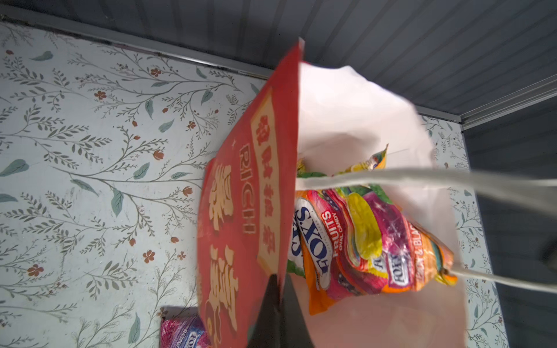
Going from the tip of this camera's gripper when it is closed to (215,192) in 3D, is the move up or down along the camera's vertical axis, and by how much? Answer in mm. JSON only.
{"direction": "up", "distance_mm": 37}

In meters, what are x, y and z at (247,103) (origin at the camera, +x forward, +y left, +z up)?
(0.397, 0.062, 0.134)

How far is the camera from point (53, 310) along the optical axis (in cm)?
25.2

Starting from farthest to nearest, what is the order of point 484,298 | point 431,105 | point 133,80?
point 431,105
point 484,298
point 133,80

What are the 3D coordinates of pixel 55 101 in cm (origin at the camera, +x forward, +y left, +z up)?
(29.6, 33.8, 10.3)

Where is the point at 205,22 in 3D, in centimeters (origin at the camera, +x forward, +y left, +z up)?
(34.7, 13.0, 25.2)

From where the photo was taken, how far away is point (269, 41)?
383mm

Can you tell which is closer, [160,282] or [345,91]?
[345,91]

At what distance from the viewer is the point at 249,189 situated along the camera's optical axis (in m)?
0.11

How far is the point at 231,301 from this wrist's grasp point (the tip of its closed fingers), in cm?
4.0

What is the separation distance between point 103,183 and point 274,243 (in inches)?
13.33

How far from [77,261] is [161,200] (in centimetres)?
12.4

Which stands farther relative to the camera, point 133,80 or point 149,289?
point 133,80

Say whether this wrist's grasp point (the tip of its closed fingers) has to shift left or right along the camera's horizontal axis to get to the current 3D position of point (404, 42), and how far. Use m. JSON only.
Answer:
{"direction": "right", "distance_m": 0.251}

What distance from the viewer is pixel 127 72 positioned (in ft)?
1.10

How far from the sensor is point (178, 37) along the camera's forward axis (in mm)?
372

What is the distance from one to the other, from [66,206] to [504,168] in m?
1.01

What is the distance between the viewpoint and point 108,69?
0.33 m

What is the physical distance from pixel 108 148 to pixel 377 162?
381 millimetres

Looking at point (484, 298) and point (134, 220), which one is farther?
point (484, 298)

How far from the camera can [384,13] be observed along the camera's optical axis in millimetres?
334

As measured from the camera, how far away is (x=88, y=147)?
298mm

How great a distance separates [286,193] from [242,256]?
0.05m

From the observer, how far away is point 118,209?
0.968 feet

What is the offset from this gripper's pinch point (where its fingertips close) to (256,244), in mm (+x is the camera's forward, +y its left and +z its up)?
(2, 11, 17)

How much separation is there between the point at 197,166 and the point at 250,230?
0.27m

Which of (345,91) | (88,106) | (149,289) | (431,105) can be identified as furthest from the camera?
(431,105)
